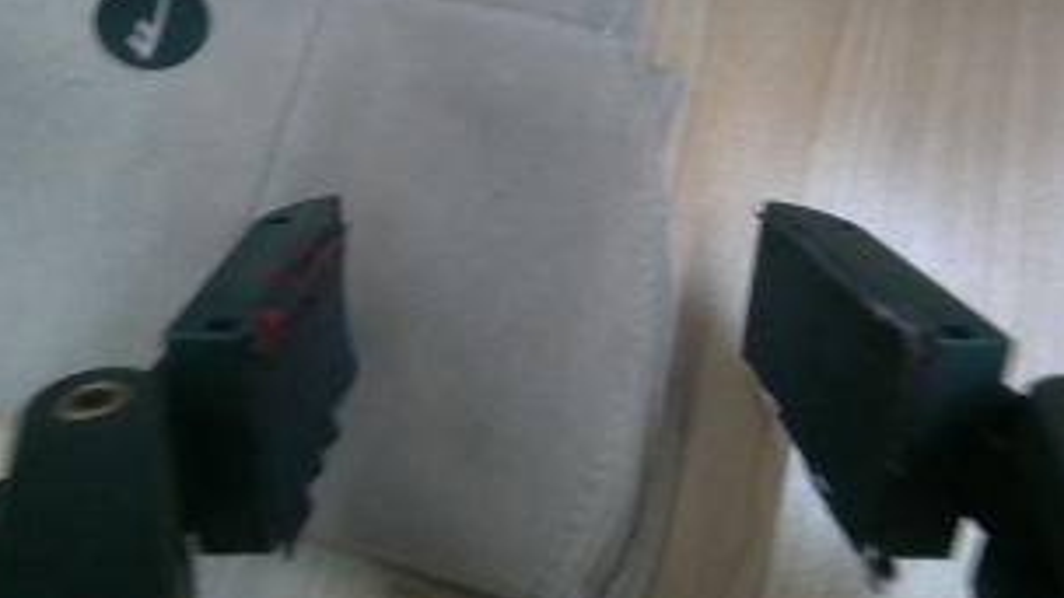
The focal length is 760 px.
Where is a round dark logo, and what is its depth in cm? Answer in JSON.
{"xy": [138, 36], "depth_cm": 11.0}
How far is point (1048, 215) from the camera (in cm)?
11.4
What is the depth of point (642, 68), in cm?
12.9
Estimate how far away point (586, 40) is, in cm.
12.2
